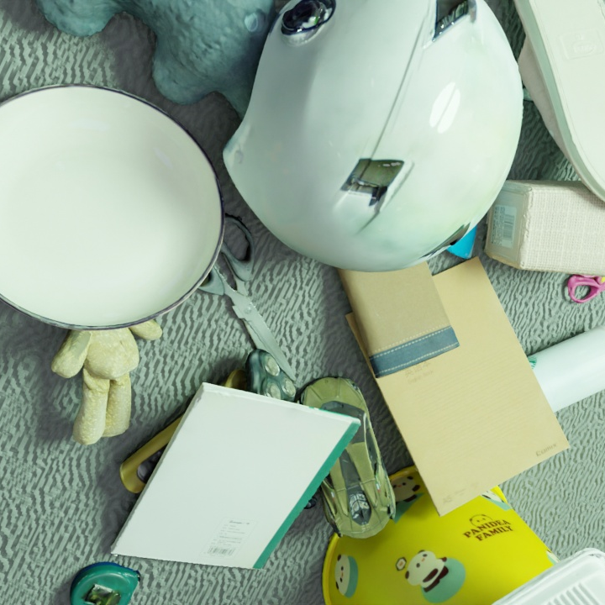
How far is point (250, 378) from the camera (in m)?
0.648
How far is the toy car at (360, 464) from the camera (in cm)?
73.6
